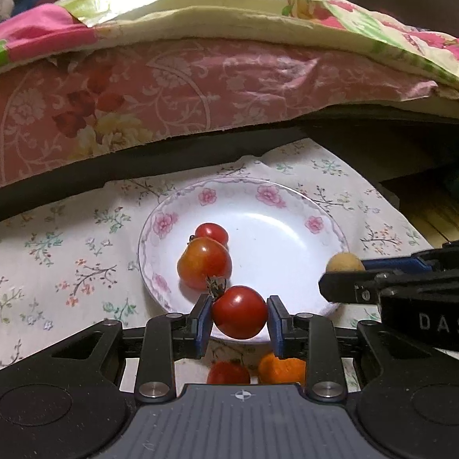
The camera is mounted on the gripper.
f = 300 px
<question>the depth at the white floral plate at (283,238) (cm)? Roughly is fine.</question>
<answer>29 cm</answer>
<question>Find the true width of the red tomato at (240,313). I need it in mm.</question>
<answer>25 mm</answer>
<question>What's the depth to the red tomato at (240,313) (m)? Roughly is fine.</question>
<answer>0.13 m</answer>
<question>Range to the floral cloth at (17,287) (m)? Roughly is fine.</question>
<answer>0.22 m</answer>
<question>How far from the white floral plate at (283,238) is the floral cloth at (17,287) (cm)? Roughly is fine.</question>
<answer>27 cm</answer>
